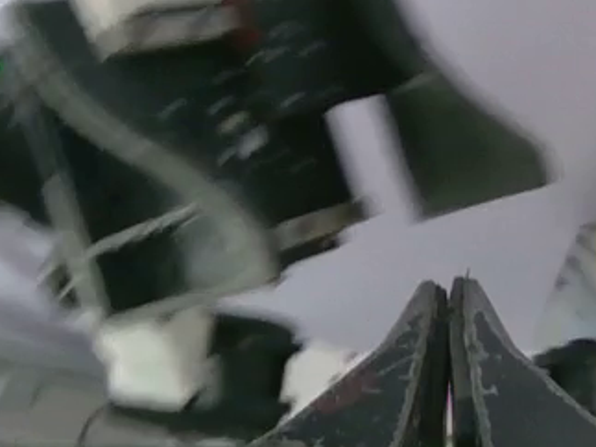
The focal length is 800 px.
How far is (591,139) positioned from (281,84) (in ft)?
2.12

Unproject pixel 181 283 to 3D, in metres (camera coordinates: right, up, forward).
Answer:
(-0.029, -0.016, 0.225)

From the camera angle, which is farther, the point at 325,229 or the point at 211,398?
the point at 211,398

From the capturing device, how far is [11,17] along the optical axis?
0.815 ft

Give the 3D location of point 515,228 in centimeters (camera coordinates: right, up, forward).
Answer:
(24.9, -0.6, 88.9)

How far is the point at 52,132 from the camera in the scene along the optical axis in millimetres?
248

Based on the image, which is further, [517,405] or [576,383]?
[576,383]

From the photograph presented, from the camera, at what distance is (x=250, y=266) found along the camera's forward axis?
0.647 ft

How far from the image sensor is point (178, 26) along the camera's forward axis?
0.29m

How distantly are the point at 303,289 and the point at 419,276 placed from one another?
131mm

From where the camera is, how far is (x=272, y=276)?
0.633 feet

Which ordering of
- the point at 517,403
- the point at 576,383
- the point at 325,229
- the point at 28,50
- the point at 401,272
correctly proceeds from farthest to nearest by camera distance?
the point at 401,272, the point at 576,383, the point at 325,229, the point at 28,50, the point at 517,403

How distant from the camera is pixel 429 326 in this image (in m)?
0.11

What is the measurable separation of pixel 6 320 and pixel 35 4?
69.1cm

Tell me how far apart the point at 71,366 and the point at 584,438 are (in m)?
0.87

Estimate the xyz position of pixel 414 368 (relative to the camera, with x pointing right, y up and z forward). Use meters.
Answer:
(0.014, -0.018, 0.097)

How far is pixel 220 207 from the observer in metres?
0.20

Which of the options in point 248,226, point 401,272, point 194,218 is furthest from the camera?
point 401,272

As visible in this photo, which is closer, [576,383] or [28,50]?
[28,50]

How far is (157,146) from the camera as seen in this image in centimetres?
21.8

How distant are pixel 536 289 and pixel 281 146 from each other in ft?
2.29

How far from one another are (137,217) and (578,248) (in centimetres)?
72.0

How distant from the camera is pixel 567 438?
75mm
